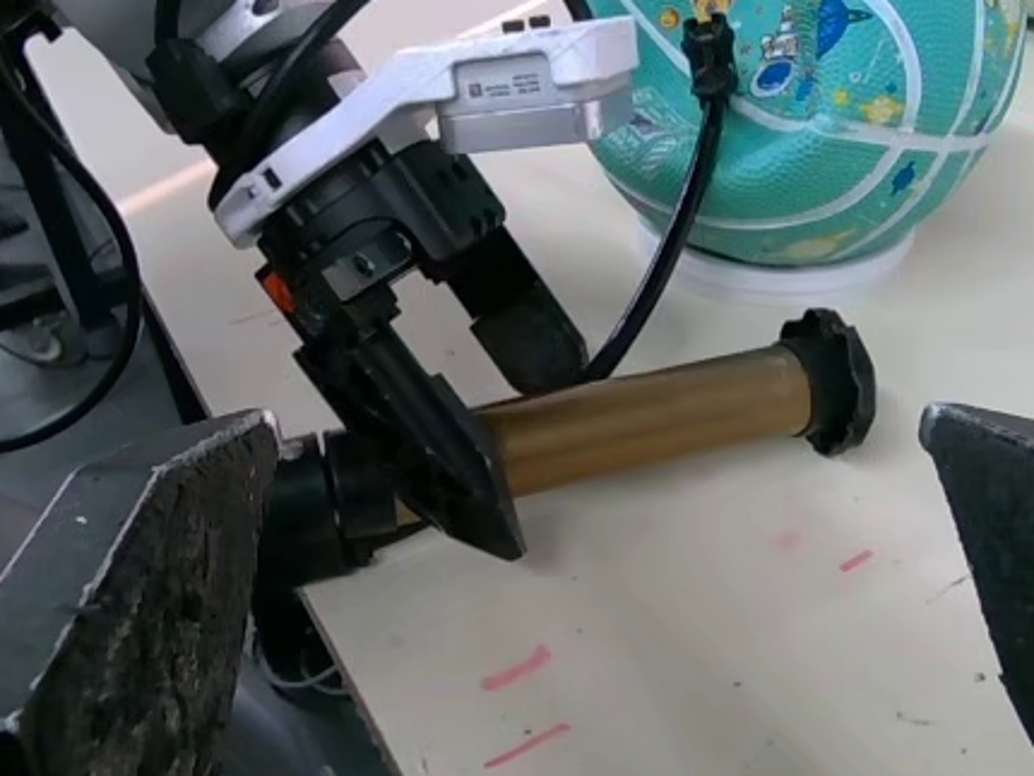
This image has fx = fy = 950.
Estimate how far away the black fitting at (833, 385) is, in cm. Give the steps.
True size ≈ 4.2 cm
Edge pixels: (815, 311), (849, 447)
Size in pixels = √((849 − 815)² + (447 − 311)²) = 140 px
Distance from the camera = focal length × true size / size in pixels = 950 × 4.2 / 140 = 28.5 cm
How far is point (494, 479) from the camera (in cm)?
24.8
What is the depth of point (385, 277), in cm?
24.1
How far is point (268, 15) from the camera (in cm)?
24.2
